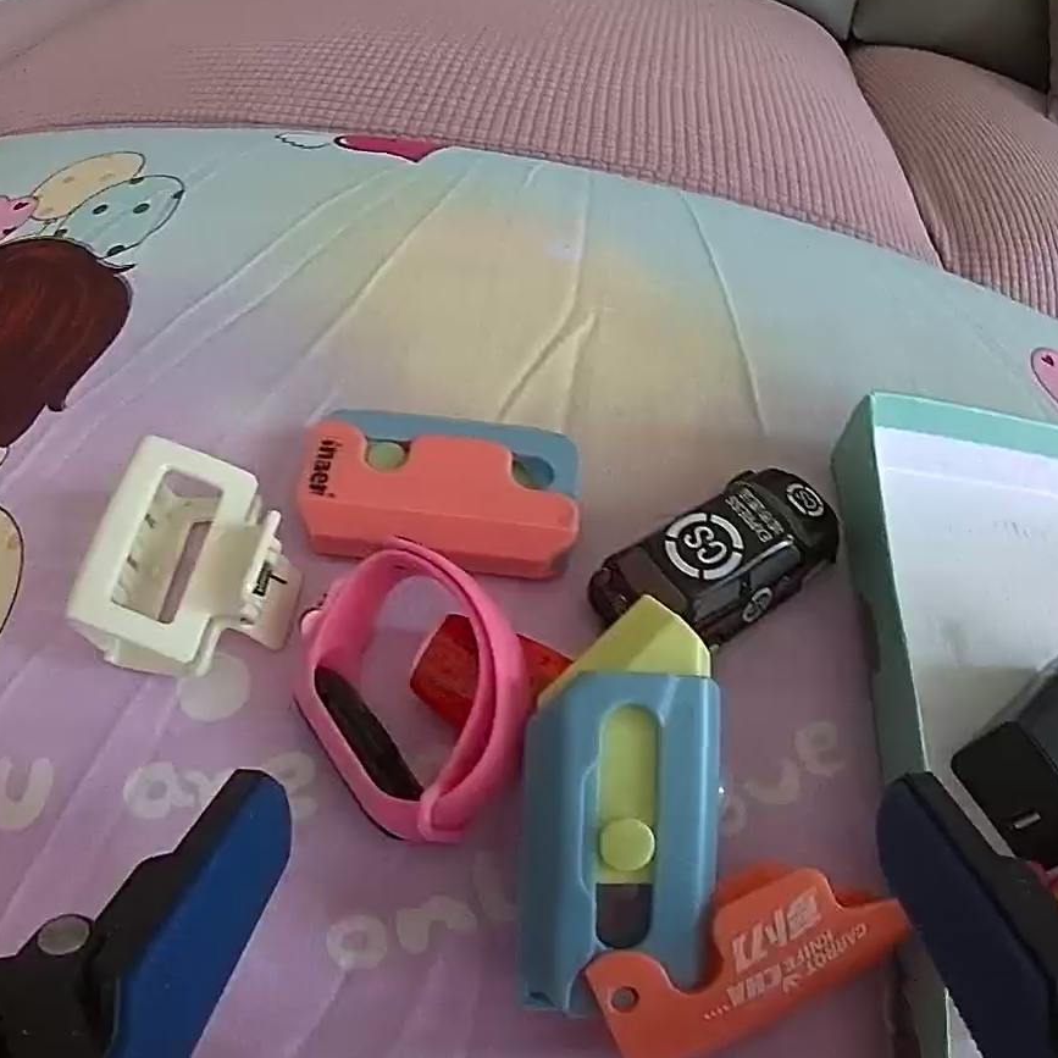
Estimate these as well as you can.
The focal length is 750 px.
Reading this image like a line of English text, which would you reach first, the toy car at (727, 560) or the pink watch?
the pink watch
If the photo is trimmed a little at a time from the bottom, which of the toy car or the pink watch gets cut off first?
the pink watch
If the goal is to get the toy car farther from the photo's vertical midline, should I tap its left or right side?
left
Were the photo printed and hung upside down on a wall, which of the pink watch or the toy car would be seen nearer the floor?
the toy car
